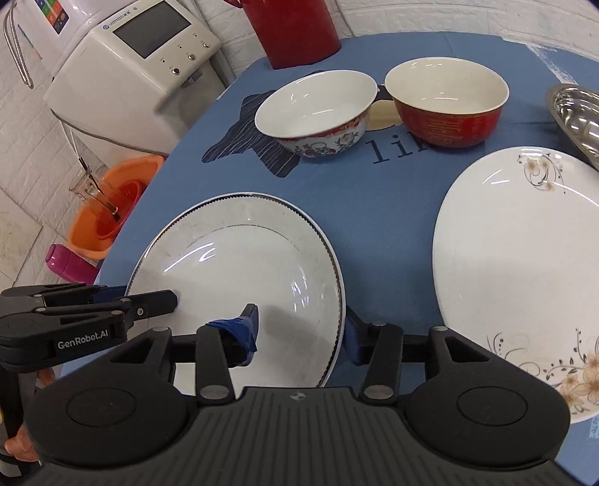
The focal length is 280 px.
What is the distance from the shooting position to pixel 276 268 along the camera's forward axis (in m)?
0.17

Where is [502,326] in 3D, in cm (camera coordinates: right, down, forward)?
(11.5, 4.7, 12.2)

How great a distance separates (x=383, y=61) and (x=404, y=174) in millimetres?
241

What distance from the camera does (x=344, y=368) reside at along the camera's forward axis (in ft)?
0.45

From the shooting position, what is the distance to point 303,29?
1.165 feet

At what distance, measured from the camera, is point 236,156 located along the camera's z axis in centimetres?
30.8

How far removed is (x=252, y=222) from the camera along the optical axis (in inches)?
7.17

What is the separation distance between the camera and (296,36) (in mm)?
364

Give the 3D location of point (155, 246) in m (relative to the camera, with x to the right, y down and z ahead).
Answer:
(-0.105, 0.003, 0.184)

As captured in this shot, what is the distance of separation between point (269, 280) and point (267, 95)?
31.6 cm

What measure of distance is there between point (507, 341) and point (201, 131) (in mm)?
444

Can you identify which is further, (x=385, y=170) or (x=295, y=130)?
(x=295, y=130)

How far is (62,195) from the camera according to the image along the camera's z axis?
631 millimetres

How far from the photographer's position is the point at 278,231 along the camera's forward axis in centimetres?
17.3

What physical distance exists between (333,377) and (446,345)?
7.8cm

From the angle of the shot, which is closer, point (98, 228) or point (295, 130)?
point (295, 130)

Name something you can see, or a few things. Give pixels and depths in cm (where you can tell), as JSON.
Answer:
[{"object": "red patterned band", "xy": [353, 123]}, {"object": "floral white plate", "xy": [524, 261], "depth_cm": 13.5}, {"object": "large white plate", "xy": [232, 261], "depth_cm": 18.1}, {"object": "steel dish", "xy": [577, 108]}, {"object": "red bowl", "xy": [445, 93], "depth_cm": 21.4}]

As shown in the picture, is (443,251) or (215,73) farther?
(215,73)
